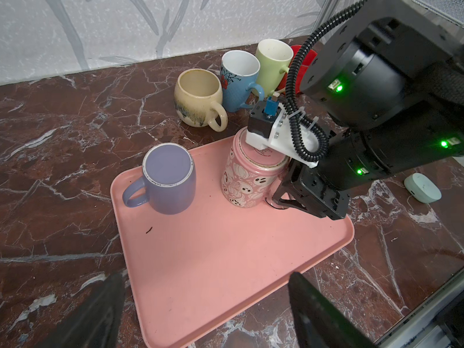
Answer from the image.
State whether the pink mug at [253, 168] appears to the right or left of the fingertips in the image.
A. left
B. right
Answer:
B
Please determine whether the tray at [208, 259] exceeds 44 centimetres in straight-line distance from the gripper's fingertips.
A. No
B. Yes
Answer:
A
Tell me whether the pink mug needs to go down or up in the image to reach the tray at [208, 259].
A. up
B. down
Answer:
B
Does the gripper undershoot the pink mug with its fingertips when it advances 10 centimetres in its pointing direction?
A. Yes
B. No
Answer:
A
